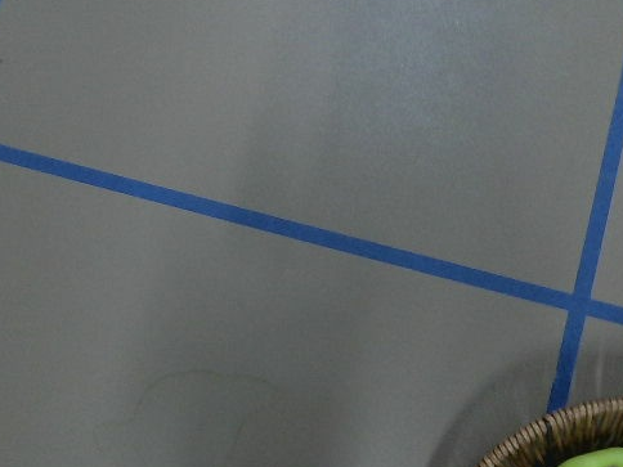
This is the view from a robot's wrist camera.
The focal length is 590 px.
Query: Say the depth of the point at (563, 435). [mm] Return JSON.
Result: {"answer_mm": 307}
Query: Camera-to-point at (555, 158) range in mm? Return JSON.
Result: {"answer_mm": 354}
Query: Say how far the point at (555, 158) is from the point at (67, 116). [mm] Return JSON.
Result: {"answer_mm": 299}
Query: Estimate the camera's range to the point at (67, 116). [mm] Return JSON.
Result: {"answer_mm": 367}
